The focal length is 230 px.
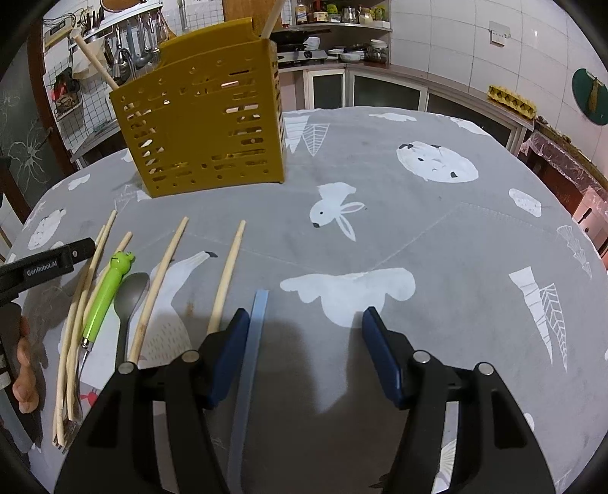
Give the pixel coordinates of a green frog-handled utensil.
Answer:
(108, 292)

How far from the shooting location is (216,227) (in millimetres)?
173

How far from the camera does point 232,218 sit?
17.9 cm

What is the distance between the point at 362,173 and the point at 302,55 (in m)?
1.27

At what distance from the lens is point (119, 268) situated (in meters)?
0.14

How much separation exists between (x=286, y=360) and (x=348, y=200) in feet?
0.42

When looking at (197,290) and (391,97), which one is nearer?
(197,290)

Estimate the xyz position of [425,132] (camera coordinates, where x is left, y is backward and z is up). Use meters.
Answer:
(-0.177, -0.282, 0.173)

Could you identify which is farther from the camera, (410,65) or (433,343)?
(410,65)

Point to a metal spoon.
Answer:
(131, 296)

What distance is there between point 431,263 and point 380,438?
112 mm

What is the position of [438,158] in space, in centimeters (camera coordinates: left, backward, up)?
(-16.0, -23.2, 10.9)

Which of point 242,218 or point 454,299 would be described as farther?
point 242,218

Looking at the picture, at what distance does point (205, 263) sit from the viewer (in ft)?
0.49

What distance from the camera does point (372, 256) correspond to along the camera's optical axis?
0.15 m

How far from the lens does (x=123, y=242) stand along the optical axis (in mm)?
168

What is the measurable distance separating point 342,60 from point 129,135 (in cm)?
156.0

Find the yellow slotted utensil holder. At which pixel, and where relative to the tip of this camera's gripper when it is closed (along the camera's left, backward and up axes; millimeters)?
[201,125], offset (87, -33, 140)

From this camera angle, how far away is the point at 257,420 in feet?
0.29

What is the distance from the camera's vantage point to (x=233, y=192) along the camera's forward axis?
0.20 m

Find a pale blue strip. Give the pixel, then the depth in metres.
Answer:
(250, 342), 0.116 metres
